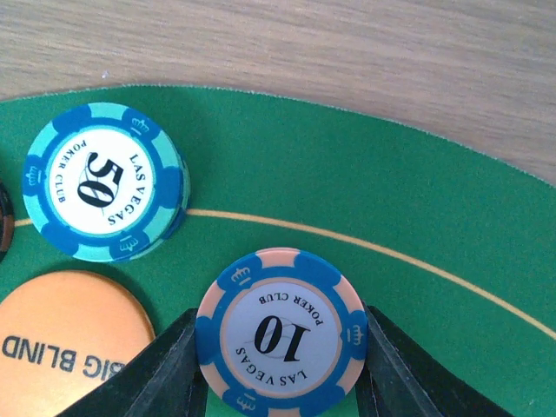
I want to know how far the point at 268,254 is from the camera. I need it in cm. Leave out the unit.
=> 7.7
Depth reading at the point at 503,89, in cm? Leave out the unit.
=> 10.0
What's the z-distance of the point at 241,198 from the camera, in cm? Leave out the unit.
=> 9.7
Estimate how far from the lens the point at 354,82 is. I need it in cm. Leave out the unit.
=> 10.0
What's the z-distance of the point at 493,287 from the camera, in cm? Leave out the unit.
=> 9.7
